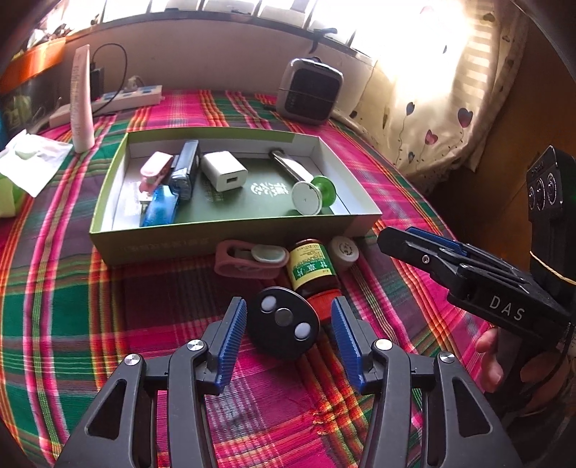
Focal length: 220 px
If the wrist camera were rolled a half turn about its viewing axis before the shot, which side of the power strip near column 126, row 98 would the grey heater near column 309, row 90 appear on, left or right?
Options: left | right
left
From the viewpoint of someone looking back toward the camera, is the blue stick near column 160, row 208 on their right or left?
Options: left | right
right
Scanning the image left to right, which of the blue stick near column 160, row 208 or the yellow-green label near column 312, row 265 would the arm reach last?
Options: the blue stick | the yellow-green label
the yellow-green label
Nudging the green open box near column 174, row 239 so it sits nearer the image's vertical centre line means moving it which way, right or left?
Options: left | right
right
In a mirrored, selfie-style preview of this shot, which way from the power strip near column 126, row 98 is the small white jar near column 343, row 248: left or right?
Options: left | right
left
